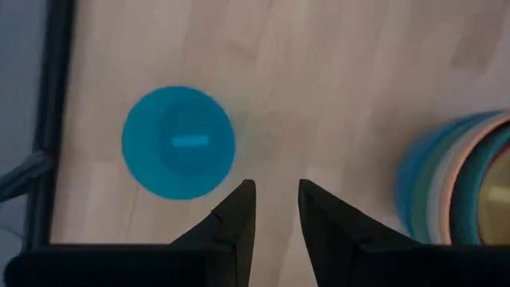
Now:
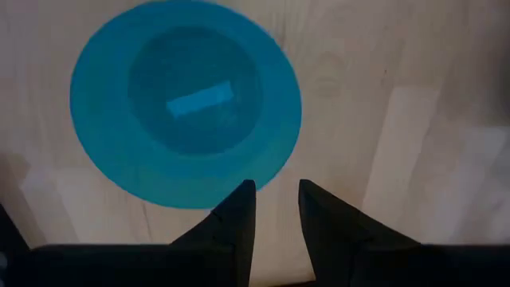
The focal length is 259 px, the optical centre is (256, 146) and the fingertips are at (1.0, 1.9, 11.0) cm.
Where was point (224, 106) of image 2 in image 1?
[201, 147]
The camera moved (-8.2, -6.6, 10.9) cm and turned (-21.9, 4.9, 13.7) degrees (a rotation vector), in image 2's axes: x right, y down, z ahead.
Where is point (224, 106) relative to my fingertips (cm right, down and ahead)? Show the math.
In image 1: (201, 147)
Lens distortion: small
Without the rotation = (201, 147) rotated by (21.9, -4.9, -13.7) degrees = (162, 61)
Shift in x = 162 - 224 = -62 px
Pixels from centre = 162 - 256 = -94 px
Depth = (focal length × move right - pixels from centre × move ahead) / shift = (259 × (-8.2) - (-94) × 10.9) / (-62) = (-2123.8 - (-1024.6)) / (-62) = -1099.2 / (-62) = 17.7 cm
Right of the camera = (x - centre x) × depth / focal length = (224 - 256) × 17.7 / 259 = -2.2 cm
Down from the camera = (y - centre y) × depth / focal length = (106 - 146) × 17.7 / 259 = -2.7 cm
Offset = (right, down, depth) - fingertips = (-2.2, -2.7, 17.7) - (1.0, 1.9, 11.0) = (-3.2, -4.6, 6.7) cm
Between the fingers? no
